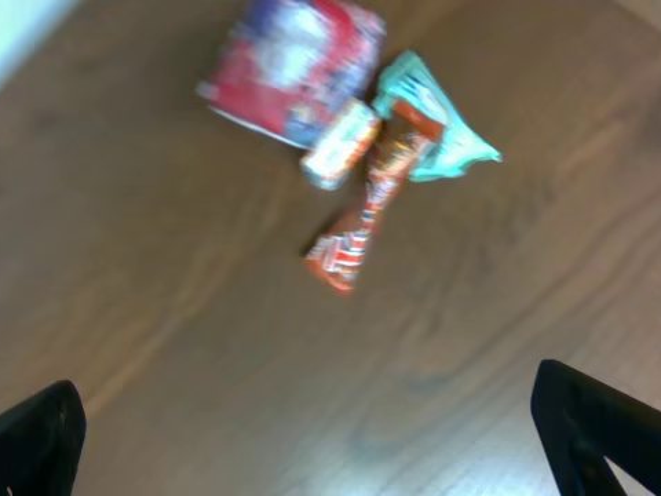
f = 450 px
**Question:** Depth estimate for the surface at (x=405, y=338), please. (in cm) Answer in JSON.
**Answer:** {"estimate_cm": 41.0}

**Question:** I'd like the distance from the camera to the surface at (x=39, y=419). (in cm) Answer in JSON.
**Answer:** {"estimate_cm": 7.7}

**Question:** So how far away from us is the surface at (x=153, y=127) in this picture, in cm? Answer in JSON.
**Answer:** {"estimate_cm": 44.3}

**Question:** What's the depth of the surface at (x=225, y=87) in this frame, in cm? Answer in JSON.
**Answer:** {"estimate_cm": 38.7}

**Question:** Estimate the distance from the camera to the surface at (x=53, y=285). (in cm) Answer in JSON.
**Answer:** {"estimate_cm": 42.9}

